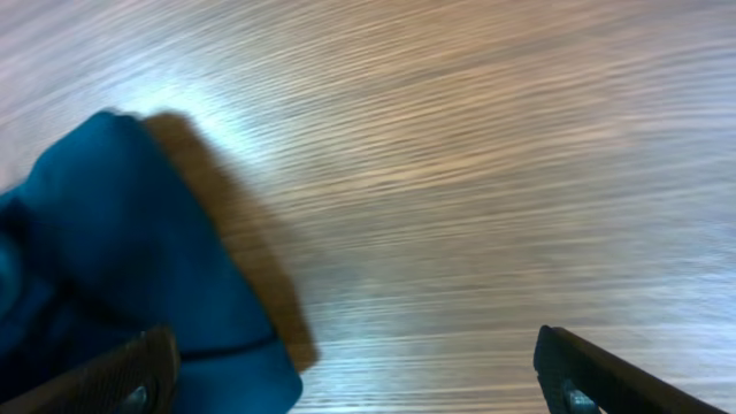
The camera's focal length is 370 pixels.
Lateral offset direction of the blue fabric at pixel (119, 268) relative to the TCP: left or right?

Left.

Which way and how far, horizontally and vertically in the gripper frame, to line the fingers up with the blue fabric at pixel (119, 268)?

Left by 0.139 metres and down by 0.048 metres.

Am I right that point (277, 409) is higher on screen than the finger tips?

No.

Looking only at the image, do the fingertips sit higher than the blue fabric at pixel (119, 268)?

No.

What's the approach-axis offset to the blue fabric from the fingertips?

0.103 metres.

